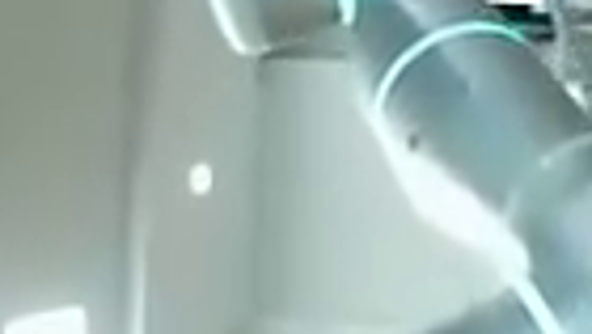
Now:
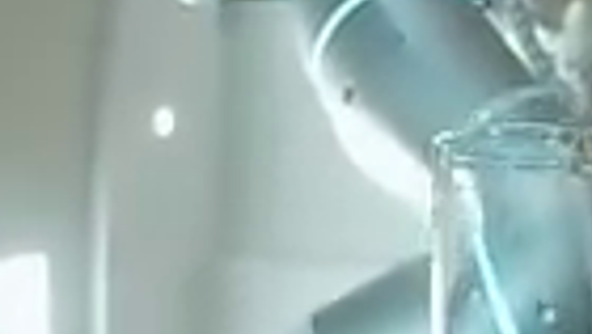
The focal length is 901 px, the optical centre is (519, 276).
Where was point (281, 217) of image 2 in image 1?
[317, 275]
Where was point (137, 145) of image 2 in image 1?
[173, 202]
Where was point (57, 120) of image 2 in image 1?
[94, 174]
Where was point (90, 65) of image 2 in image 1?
[128, 120]
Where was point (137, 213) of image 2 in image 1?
[174, 269]
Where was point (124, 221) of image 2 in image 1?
[161, 277]
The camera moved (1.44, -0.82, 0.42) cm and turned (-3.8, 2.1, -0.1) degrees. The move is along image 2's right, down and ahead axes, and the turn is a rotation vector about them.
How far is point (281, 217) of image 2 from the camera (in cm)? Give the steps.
Match in image 1: (317, 275)
Lens distortion: too large to triangulate
Depth by eye ≈ 521.4 cm
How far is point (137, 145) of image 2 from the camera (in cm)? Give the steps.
Match in image 1: (173, 202)
Lens distortion: too large to triangulate
Depth by eye ≈ 391.7 cm
